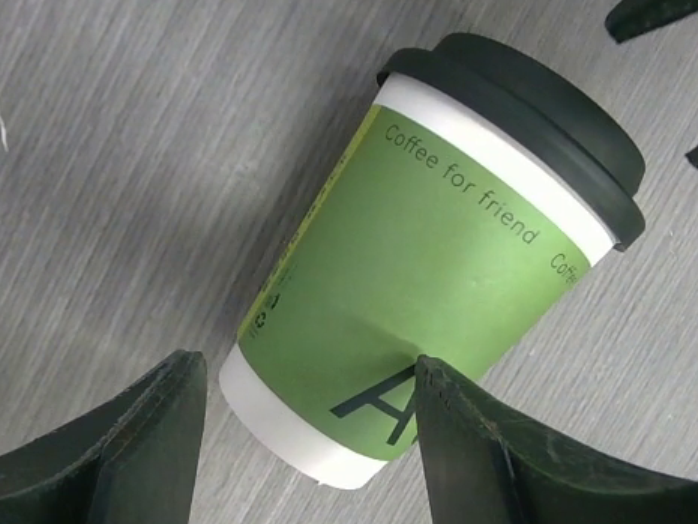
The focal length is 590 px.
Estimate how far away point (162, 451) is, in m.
0.107
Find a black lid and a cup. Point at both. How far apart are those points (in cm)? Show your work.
Black lid: pixel (499, 81), depth ≈ 14.0 cm
Cup: pixel (482, 185), depth ≈ 14.1 cm
Offset across the image ≈ 2.5 cm
Depth offset = 14.1 - 14.0 = 0.1 cm
Total distance = √(offset across the image² + depth offset²) = √(2.5² + 0.1²) = 2.5 cm
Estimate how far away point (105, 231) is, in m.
0.195
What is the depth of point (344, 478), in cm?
16.7
